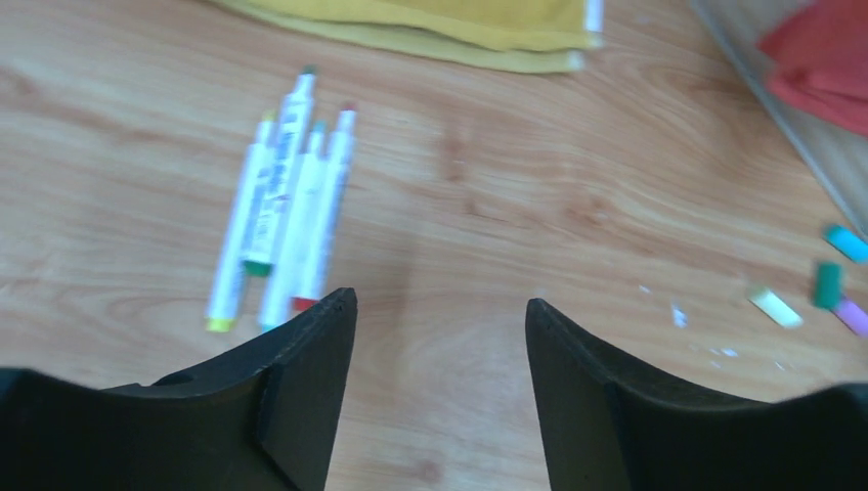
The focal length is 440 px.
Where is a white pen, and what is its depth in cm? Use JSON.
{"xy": [291, 127], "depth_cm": 22.2}
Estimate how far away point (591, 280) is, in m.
0.257
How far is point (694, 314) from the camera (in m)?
0.269
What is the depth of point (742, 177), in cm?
28.8
